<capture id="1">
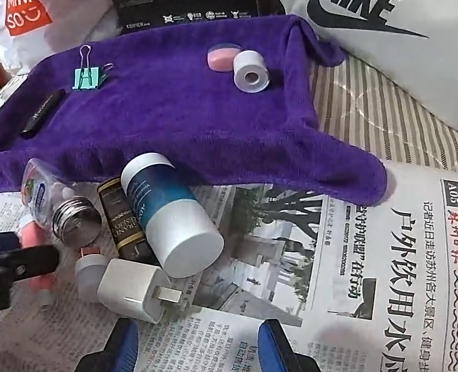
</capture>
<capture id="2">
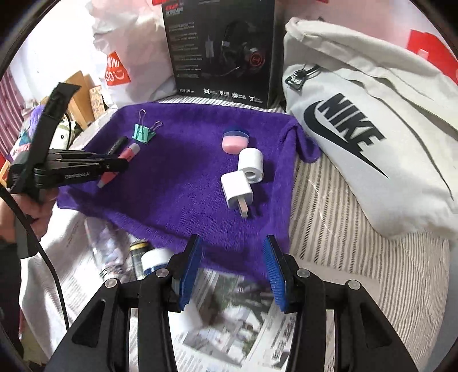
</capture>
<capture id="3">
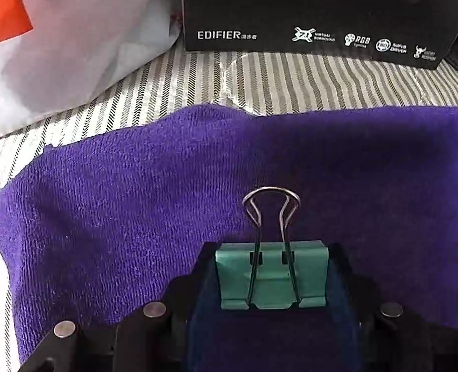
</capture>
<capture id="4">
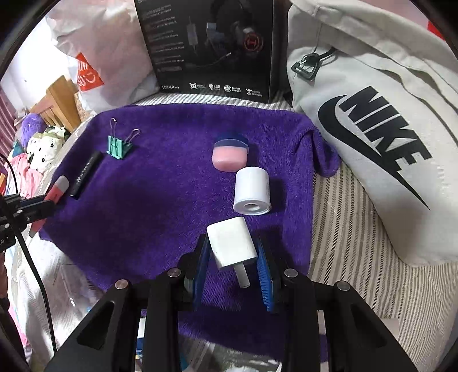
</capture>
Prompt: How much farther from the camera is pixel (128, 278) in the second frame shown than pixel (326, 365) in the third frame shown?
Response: 4.4 cm

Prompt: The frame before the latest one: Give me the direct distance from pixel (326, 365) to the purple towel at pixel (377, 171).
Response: 9.6 cm

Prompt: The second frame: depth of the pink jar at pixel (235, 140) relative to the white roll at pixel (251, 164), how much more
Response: 3.6 cm

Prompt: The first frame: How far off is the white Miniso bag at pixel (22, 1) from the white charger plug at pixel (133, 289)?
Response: 43.2 cm

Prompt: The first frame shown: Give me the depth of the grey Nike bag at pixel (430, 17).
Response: 19.1 cm

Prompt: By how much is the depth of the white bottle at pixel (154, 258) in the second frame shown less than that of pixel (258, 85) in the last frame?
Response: 8.6 cm

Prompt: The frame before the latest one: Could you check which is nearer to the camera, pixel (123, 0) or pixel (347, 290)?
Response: Pixel (347, 290)

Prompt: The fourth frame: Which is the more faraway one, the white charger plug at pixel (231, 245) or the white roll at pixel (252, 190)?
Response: The white roll

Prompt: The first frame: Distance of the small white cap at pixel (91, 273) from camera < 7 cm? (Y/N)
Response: N

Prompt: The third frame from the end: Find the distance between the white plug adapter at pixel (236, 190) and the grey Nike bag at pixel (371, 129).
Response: 16.0 cm

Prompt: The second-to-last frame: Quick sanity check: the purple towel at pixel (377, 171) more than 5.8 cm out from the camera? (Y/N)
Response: Y

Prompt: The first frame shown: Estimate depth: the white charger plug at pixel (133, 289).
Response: 14.8 cm

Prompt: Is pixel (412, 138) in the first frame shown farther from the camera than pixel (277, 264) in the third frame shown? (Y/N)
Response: Y

